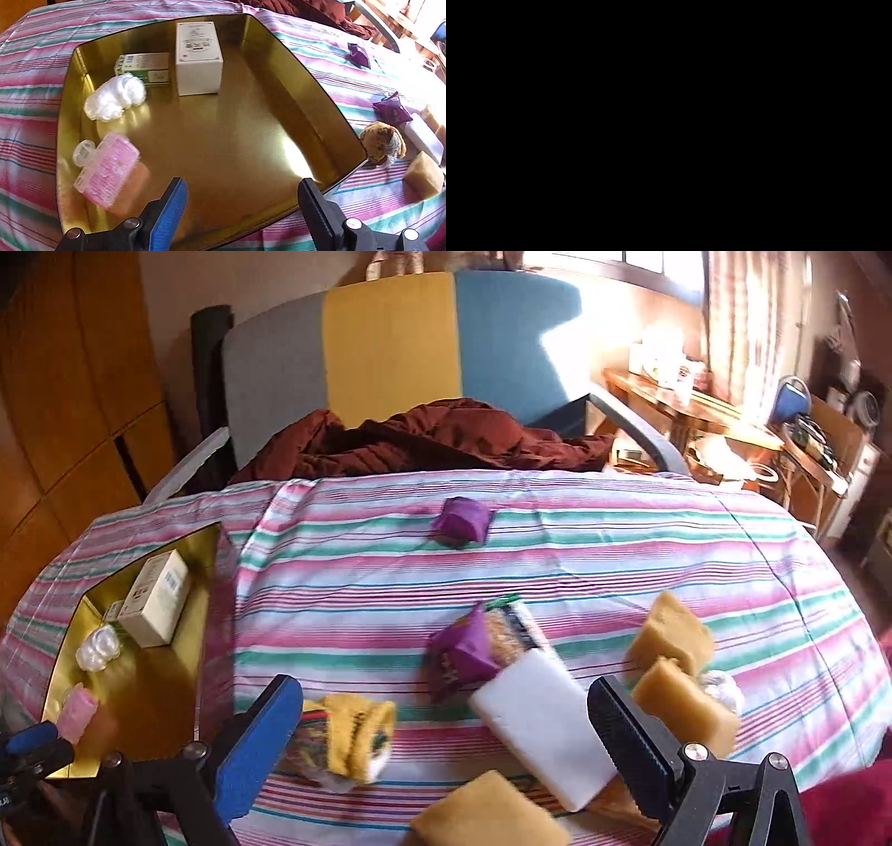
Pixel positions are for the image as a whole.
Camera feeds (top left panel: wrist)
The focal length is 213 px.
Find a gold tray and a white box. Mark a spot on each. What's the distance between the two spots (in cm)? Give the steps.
Gold tray: at (323, 102), depth ≈ 22.8 cm
White box: at (198, 62), depth ≈ 21.9 cm
Difference across the image ≈ 14.5 cm
Depth difference = 22.8 - 21.9 = 0.9 cm
Distance = √(difference across the image² + depth difference²) = √(14.5² + 0.9²) = 14.5 cm
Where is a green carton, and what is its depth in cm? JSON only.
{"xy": [142, 64], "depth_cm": 23.2}
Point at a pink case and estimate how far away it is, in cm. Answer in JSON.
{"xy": [107, 170], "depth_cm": 14.6}
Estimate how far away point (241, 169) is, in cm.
21.2
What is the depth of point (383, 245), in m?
0.06
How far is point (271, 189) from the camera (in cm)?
20.4
